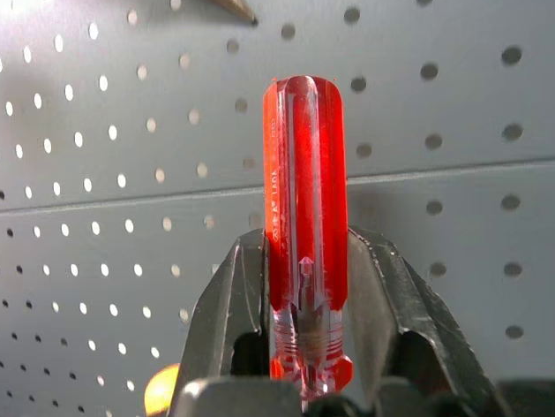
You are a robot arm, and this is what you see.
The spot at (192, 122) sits 15 cm from the camera.
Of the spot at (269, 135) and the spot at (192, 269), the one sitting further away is the spot at (192, 269).
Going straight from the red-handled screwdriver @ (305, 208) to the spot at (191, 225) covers 9 cm.
